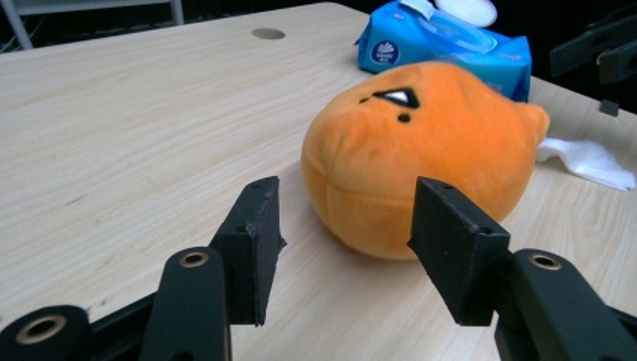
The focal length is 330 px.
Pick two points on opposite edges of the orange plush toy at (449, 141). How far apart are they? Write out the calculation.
Physical size: about 15.0 cm
Opposite edges: (313, 202), (533, 105)
Apparent size = sqrt((533 - 313)^2 + (202 - 105)^2) = 240 px
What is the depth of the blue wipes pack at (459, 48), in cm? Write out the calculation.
Physical size: about 18.9 cm
Opposite edges: (365, 30), (530, 62)
Apparent size = sqrt((530 - 365)^2 + (62 - 30)^2) = 168 px
Depth = focal length * physical size / apparent size = 330 * 18.9 / 168 = 37.1 cm
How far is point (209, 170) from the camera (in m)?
0.25
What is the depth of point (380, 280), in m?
0.20
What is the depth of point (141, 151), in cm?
25.9
